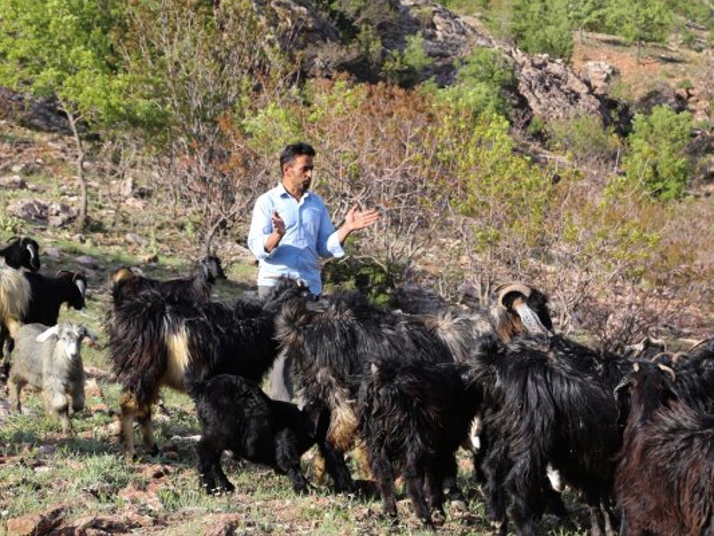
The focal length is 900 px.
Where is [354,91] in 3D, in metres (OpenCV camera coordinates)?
(-0.06, -3.80, 19.46)

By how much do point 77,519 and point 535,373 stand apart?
8.93 feet

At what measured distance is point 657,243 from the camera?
50.1ft

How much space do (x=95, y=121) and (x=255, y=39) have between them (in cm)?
383

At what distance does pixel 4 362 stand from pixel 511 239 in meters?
9.88

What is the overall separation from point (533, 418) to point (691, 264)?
14.1 m

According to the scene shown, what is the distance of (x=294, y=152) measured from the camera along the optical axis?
6.73m

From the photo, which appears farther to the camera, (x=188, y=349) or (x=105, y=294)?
(x=105, y=294)

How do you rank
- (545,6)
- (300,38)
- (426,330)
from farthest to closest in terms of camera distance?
(545,6)
(300,38)
(426,330)

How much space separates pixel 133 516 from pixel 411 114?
51.3 ft

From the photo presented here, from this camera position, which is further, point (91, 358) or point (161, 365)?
point (91, 358)

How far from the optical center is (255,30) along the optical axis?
60.4 ft

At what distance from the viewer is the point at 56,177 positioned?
22.2 meters

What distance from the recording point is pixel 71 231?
17.8m

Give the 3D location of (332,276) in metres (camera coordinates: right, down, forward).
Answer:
(-0.47, 0.17, 17.47)

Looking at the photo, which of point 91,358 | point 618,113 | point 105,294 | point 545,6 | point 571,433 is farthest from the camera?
point 545,6

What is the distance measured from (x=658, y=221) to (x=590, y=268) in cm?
526

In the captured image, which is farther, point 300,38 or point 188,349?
point 300,38

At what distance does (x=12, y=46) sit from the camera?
60.6 feet

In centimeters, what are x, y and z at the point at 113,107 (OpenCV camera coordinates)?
(-474, -311, 1760)

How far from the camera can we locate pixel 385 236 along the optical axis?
58.3ft

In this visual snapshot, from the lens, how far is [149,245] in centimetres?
1792

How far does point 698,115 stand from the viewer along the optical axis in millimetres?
57486
